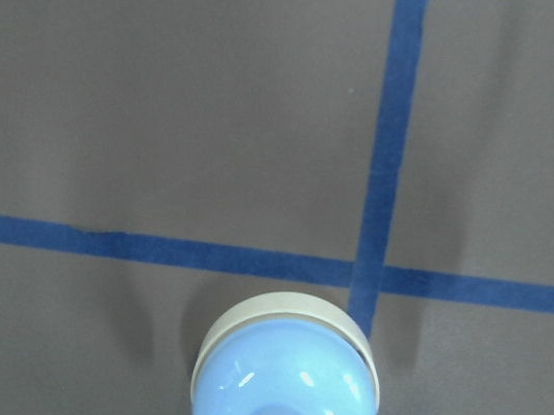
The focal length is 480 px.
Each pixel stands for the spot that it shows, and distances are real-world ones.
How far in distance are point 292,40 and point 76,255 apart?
0.332ft

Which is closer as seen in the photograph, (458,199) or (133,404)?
(458,199)

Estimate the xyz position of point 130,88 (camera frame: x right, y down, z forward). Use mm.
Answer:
(-46, -37, 149)

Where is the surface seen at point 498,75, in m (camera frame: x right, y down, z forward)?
(0.067, -0.040, 0.144)

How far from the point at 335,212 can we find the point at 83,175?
8.3cm

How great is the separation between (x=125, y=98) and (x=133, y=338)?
8.4 cm

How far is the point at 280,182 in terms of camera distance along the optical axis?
0.508 ft

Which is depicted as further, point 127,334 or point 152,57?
point 127,334

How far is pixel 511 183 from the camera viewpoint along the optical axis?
152mm

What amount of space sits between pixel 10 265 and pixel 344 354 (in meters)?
0.117

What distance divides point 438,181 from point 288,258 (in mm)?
55

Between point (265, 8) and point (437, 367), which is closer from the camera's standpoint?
point (265, 8)

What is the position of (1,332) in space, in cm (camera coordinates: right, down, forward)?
(-9.9, 4.5, 17.3)

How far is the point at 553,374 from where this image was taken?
0.169 m

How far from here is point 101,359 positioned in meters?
0.174

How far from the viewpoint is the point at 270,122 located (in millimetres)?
150

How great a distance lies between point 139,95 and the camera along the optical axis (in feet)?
0.490

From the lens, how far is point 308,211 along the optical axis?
0.157 m

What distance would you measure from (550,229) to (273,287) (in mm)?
93

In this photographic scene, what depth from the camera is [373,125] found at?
0.489 feet

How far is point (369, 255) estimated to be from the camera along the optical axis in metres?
0.160
